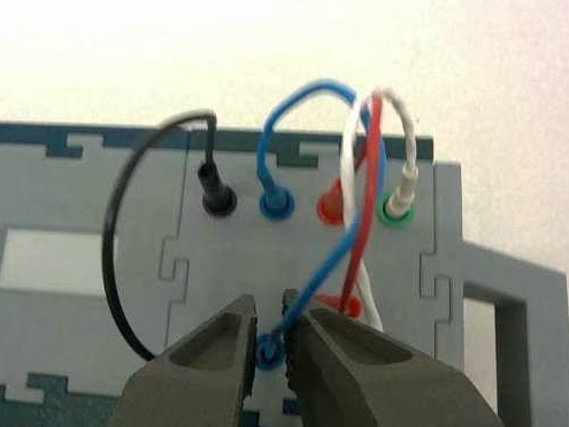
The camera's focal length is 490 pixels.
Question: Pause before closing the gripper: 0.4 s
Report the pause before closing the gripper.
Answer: 0.4 s

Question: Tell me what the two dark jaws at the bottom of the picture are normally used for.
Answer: gripping and holding objects

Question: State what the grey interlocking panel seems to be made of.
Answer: plastic

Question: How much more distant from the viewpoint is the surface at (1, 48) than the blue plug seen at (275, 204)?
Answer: 127 millimeters

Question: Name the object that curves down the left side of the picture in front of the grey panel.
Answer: a black wire

